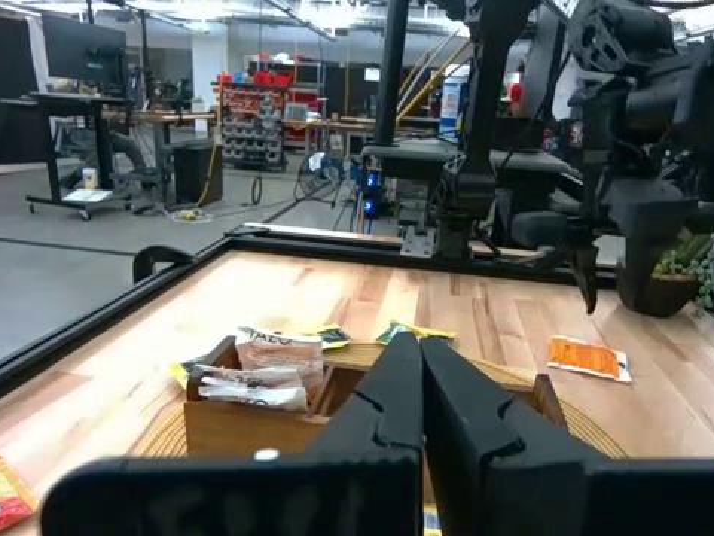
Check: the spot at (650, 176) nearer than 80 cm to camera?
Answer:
yes
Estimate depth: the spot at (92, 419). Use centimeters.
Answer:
41.5 cm
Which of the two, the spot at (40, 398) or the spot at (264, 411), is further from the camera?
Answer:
the spot at (40, 398)
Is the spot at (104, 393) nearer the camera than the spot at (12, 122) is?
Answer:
yes
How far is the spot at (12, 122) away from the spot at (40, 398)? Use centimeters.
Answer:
478.1 cm
